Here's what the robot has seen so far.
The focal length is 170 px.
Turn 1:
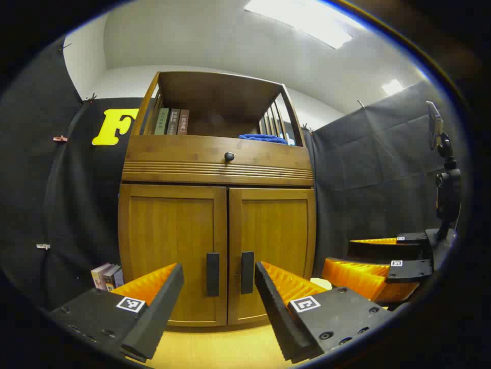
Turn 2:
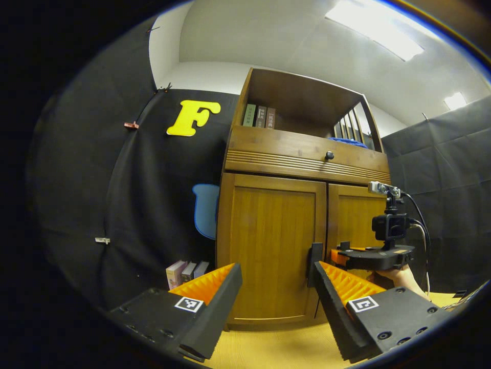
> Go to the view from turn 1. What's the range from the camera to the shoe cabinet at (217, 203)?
around 0.398 m
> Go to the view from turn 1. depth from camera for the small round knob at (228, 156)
around 0.415 m
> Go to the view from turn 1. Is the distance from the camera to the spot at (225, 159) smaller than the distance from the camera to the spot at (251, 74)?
yes
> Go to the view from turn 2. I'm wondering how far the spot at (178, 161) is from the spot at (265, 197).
around 0.613 m
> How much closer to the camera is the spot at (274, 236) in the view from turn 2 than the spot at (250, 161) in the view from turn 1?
0.073 m
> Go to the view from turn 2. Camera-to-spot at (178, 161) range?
around 0.823 m
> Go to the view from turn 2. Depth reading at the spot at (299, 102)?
around 0.765 m
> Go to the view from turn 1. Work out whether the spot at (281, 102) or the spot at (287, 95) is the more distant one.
the spot at (281, 102)
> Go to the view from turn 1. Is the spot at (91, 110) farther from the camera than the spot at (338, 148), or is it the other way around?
the spot at (338, 148)
